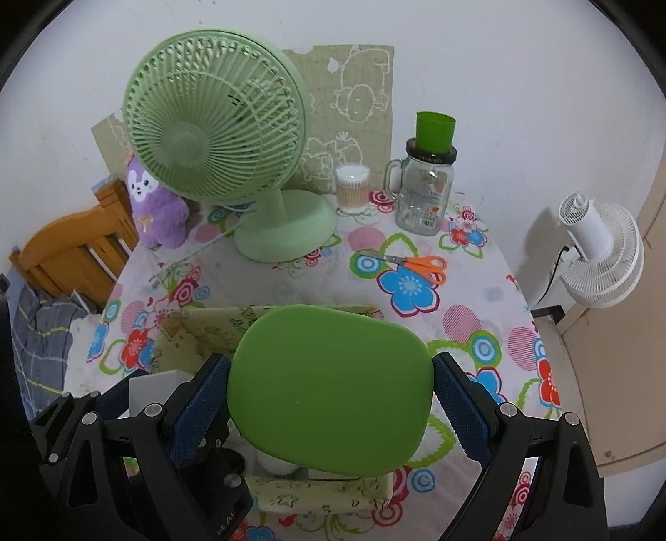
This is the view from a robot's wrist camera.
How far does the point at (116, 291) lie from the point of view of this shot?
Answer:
36.3cm
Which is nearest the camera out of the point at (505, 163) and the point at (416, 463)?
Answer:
the point at (416, 463)
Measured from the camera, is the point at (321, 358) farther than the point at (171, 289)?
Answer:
nope
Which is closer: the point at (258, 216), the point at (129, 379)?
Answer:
the point at (129, 379)
